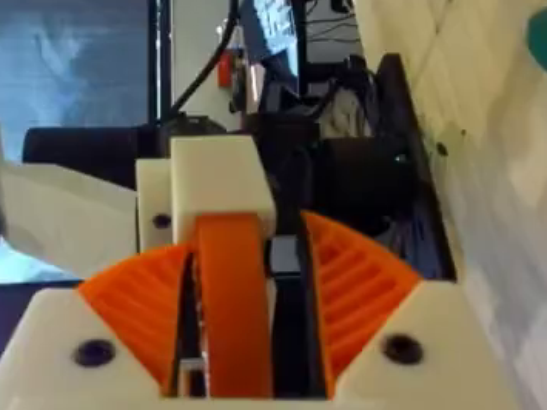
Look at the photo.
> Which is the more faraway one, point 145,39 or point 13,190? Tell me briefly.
Point 145,39 is further away.
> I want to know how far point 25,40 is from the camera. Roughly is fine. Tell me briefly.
Approximately 221 cm.
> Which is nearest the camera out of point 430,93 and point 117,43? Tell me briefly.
point 430,93
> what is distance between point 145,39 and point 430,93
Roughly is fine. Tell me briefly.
Estimated: 205 cm.
